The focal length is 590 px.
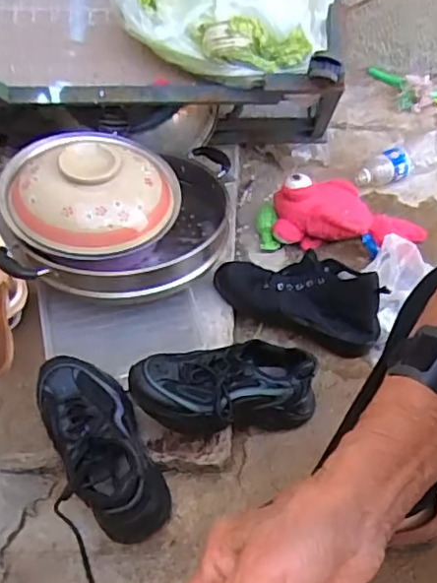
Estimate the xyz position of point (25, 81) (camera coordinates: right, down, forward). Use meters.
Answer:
(-0.307, -0.334, 1.013)

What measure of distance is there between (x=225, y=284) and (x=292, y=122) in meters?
0.39

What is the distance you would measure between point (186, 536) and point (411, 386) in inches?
19.20

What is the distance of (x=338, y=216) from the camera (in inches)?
39.73

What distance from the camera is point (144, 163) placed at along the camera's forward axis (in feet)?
2.96

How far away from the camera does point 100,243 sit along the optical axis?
2.770 feet

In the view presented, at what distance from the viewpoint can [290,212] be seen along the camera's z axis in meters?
1.01

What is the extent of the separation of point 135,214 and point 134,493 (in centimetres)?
40.6

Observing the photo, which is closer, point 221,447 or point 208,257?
point 221,447

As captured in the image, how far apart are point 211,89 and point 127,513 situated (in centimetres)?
62.9

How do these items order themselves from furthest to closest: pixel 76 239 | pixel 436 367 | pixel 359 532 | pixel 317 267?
1. pixel 317 267
2. pixel 76 239
3. pixel 436 367
4. pixel 359 532

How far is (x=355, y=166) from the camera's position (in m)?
1.27

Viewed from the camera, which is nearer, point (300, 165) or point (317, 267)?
point (317, 267)

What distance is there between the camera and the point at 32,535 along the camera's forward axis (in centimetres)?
71.3

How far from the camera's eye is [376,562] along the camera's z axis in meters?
0.28

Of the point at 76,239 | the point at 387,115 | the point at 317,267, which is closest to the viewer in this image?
the point at 76,239

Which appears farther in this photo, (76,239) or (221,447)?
(76,239)

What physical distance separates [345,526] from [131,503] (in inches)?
16.76

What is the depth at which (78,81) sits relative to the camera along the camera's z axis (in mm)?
1021

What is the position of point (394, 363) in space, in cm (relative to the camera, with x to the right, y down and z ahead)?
(9.9, 4.1, 32.6)

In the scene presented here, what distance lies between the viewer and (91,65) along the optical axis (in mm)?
994

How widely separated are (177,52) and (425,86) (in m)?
0.74

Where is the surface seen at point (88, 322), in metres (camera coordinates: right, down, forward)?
(-0.194, 0.048, 0.908)
